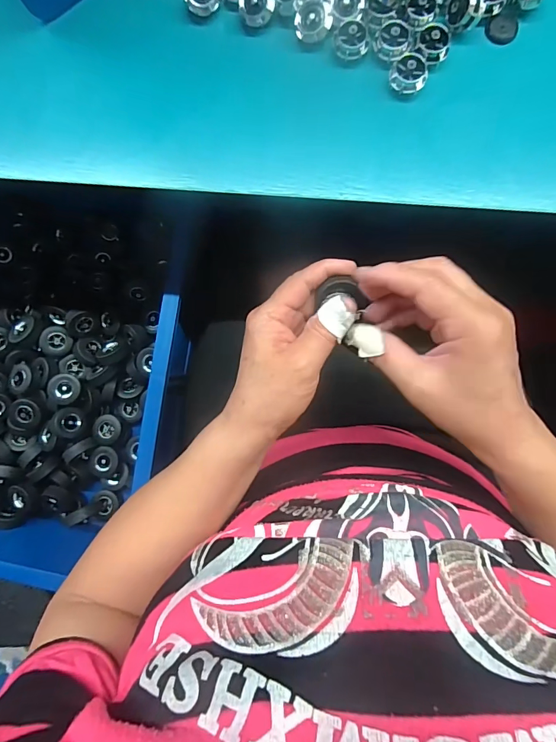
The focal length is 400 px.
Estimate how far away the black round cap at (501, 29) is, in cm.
28.1
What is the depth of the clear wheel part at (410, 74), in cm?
27.4
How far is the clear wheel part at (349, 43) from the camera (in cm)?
27.7
